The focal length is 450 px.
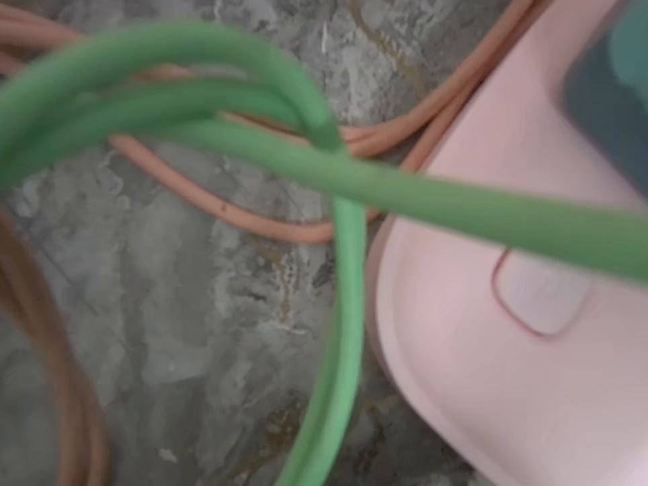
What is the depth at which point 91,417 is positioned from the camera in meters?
0.099

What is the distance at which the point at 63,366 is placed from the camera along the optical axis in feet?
0.328

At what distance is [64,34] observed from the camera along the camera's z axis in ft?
0.337

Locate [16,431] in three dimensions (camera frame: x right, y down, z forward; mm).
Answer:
(-59, 35, 99)

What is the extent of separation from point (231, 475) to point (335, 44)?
89 millimetres

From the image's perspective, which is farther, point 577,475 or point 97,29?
point 97,29

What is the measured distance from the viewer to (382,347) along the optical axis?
0.069 metres

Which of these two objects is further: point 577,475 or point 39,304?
point 39,304

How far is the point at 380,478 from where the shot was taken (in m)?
0.097

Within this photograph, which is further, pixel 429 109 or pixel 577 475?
pixel 429 109

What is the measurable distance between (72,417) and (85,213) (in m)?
0.038

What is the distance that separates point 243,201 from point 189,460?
52 mm

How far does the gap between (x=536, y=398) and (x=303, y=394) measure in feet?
0.164

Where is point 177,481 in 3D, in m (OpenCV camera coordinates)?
(-0.029, 0.047, 0.098)

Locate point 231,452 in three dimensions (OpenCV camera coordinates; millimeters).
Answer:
(-19, 42, 98)

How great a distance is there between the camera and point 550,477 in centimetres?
6.7

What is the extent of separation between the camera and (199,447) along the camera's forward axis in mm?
99

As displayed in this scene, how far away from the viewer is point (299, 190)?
10.1cm

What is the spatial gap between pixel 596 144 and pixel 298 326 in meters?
0.067

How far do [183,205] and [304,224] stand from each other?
0.081 feet

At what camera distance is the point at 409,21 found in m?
0.103
